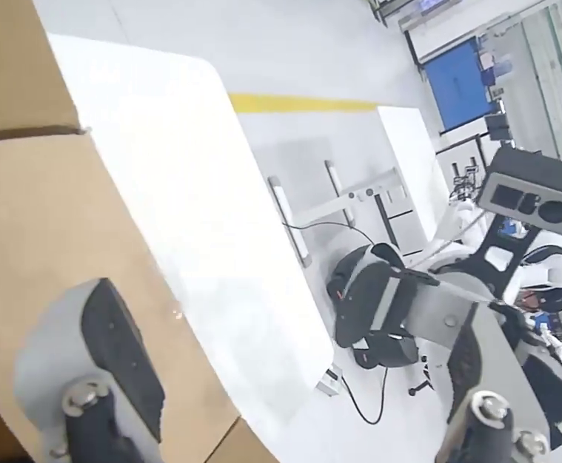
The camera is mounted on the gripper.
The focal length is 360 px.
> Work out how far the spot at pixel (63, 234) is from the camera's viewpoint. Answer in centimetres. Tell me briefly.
Depth: 20.4 cm.
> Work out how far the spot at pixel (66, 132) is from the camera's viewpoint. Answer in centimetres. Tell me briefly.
Depth: 23.3 cm.
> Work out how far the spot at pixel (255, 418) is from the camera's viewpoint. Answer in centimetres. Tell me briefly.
Depth: 48.6 cm.
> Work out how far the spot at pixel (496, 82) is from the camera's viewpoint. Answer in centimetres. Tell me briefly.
Depth: 545.4 cm.
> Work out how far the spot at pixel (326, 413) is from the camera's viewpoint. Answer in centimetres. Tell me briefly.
Depth: 165.2 cm.
